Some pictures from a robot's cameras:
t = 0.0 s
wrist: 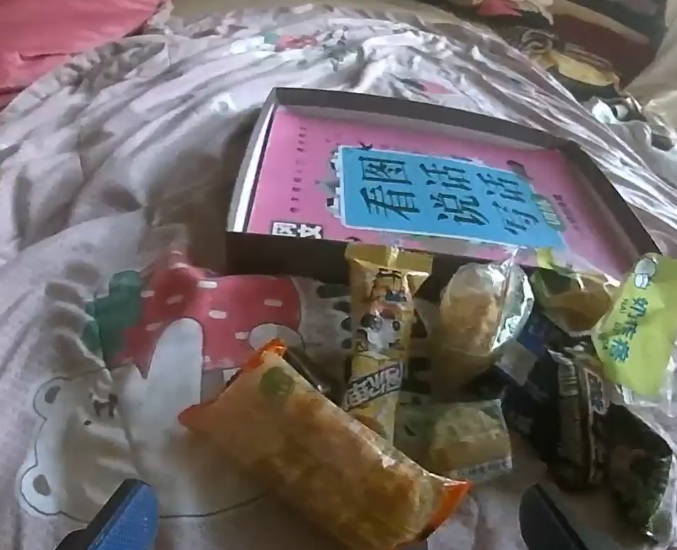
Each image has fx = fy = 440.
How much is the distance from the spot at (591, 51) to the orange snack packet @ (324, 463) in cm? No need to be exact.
around 193 centimetres

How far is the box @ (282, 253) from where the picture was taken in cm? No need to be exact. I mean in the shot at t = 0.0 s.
around 22 centimetres

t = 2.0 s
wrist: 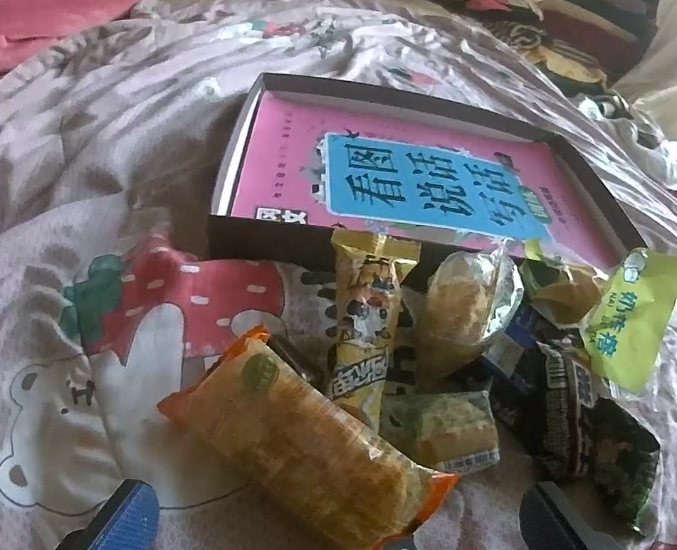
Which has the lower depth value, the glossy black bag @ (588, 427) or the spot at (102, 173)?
the glossy black bag @ (588, 427)

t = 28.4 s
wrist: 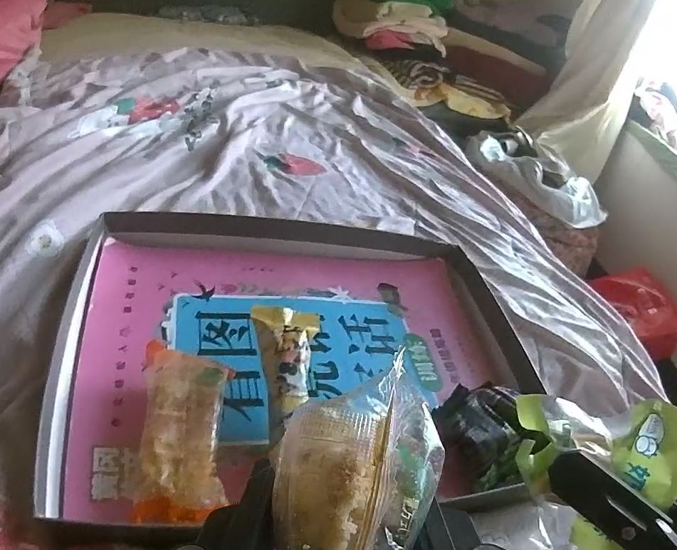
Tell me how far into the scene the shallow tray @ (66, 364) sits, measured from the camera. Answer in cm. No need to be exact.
around 21 centimetres

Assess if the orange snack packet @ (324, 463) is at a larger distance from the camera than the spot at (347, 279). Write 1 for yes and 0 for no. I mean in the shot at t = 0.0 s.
0

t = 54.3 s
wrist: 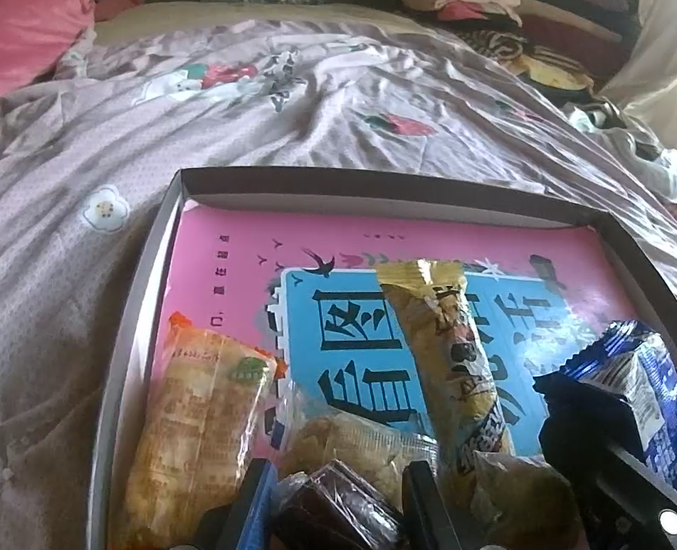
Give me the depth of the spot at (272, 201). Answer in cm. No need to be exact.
around 26 centimetres

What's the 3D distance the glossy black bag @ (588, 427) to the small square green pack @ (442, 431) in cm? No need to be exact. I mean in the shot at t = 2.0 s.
around 8 centimetres

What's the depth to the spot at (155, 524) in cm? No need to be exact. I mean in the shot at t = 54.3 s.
around 10 centimetres

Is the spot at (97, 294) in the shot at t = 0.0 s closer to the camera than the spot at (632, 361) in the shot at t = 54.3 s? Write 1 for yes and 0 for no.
0

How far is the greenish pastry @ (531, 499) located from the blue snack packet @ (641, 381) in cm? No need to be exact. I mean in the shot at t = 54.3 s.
around 5 centimetres

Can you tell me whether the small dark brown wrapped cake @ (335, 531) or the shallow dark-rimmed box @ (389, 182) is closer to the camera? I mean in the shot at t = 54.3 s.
the small dark brown wrapped cake

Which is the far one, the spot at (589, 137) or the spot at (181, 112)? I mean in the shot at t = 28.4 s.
the spot at (589, 137)

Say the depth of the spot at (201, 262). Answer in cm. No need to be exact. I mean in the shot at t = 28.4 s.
around 32 centimetres

